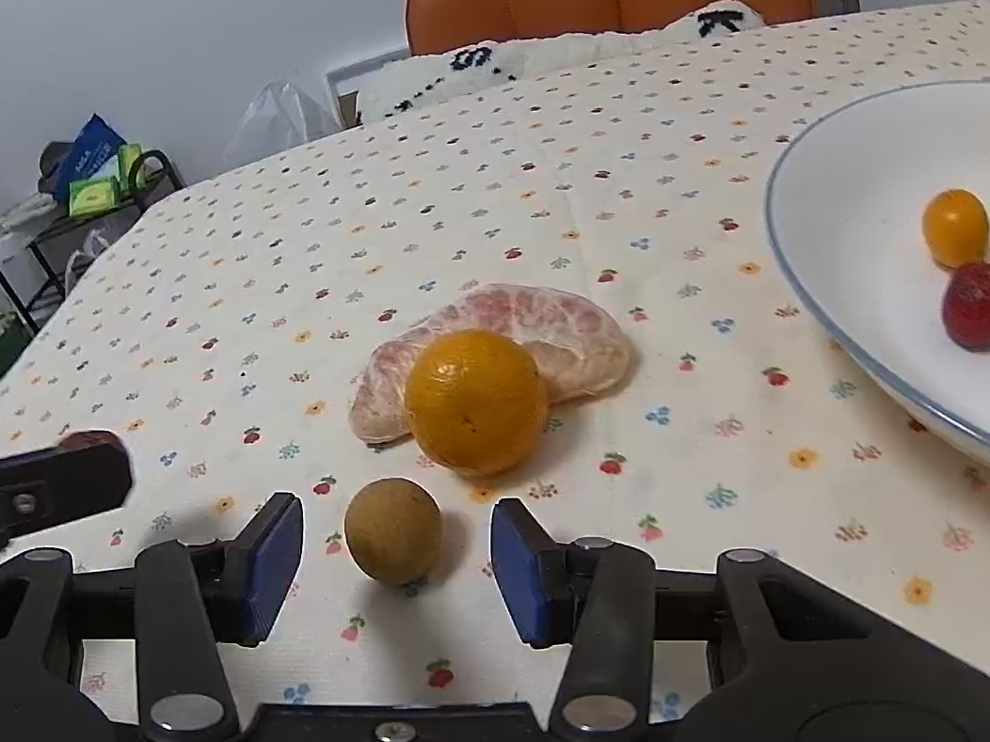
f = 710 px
If the orange near column 476, row 394 were in the middle of the frame, which direction, right or left, would the camera turn to put the red fruit near column 978, row 305 there instead?
A: right B: left
A
To bring the red fruit near column 978, row 305 horizontally closer to the orange near column 476, row 394, is moving it leftward in the image the wrong way?
A: no B: yes
A
